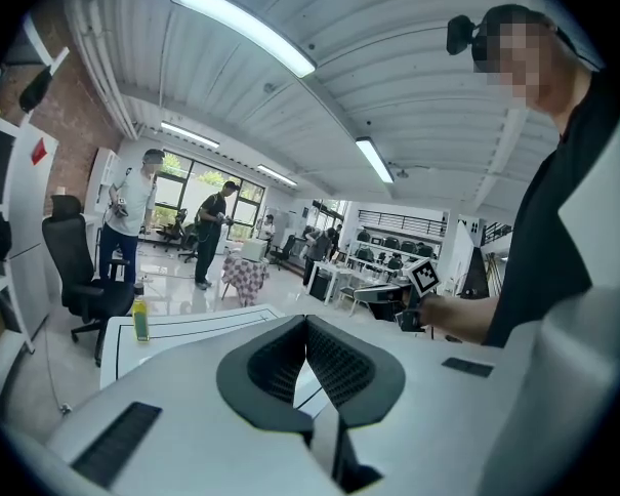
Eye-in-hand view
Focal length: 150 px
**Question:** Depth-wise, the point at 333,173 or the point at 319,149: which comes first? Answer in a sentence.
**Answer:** In the comparison between the point at 333,173 and the point at 319,149, the closer to the camera is the point at 319,149.

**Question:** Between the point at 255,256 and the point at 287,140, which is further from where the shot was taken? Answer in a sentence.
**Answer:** Comparing the point at 287,140 with the point at 255,256, the object at greater depth is the point at 287,140.

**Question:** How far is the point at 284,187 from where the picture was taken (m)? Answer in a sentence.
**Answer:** The depth of the point at 284,187 is 5.83 m.

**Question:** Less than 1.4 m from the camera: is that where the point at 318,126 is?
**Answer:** no

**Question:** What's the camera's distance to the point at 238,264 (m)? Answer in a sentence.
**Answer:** The point at 238,264 sits 2.05 m from the camera.

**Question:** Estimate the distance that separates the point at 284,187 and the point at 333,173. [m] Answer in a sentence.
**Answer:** The actual distance between the point at 284,187 and the point at 333,173 is close to 2.54 m.

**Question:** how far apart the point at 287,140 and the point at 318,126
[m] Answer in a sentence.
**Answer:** The distance of the point at 287,140 from the point at 318,126 is about 0.91 m.

